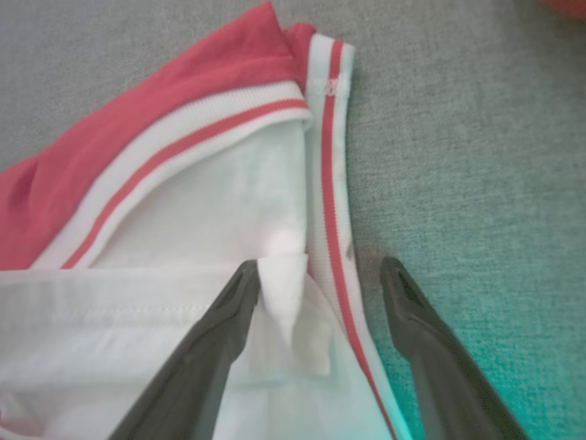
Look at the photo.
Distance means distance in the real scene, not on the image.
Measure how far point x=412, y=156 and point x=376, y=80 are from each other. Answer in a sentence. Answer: It comes to 3 cm.
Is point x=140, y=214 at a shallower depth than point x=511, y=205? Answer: no
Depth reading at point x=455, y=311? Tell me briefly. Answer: Approximately 8 cm.
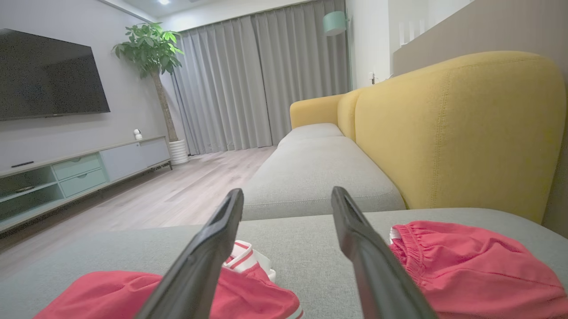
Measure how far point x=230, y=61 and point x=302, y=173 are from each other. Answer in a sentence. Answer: It comes to 352 cm.
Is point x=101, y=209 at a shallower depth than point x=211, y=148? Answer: yes
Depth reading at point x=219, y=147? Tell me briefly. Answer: Approximately 413 cm.
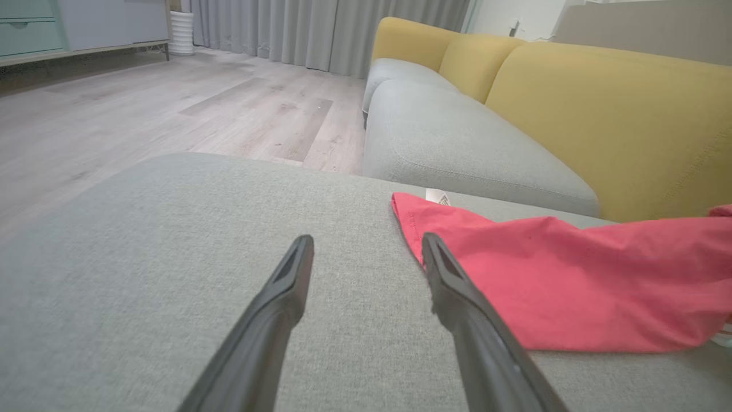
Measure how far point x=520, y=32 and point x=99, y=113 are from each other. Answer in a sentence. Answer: It comes to 253 cm.
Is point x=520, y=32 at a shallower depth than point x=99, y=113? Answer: no
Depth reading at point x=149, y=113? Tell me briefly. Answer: Approximately 139 cm.
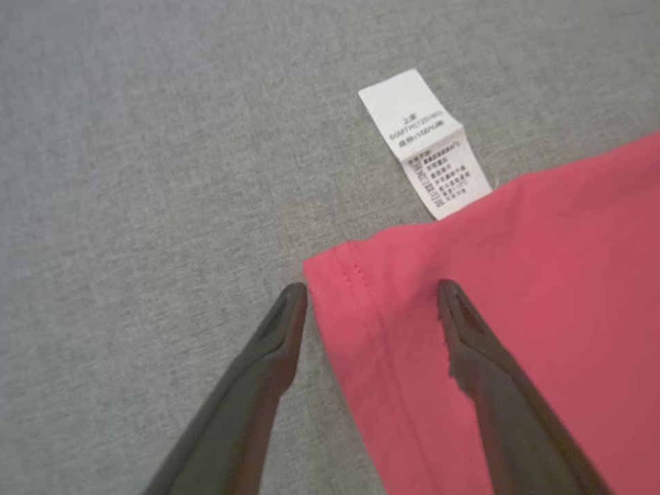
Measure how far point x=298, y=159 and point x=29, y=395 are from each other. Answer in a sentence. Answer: It comes to 12 cm.
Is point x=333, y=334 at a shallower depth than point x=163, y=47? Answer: yes
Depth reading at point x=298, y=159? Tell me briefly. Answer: Approximately 12 cm.
